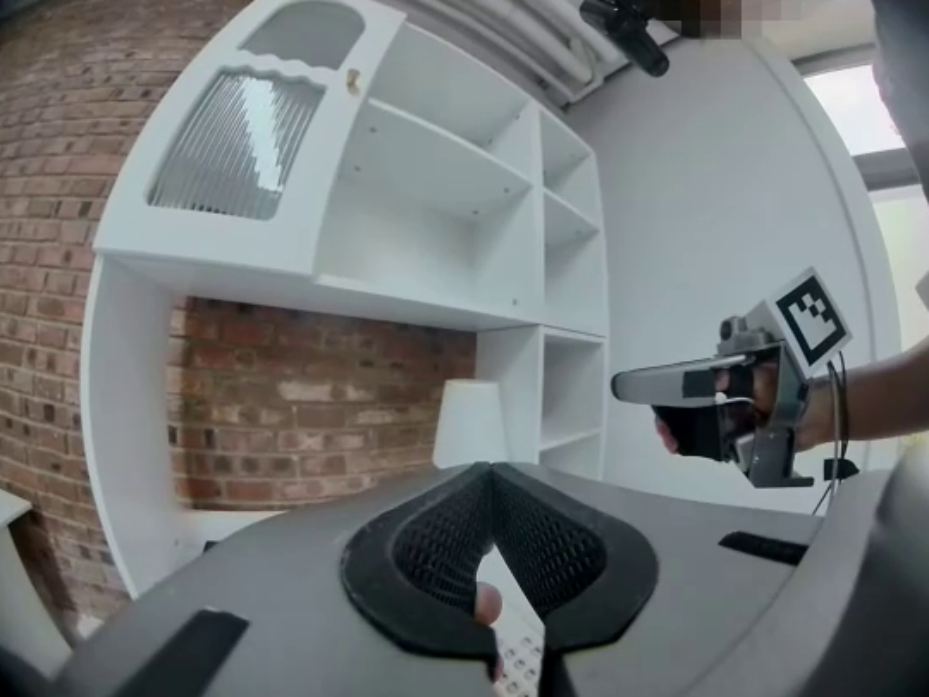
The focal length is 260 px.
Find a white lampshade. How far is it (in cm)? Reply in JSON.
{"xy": [470, 419], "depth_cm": 48.6}
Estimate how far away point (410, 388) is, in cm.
66.9
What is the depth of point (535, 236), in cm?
54.4
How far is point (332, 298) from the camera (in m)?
0.372
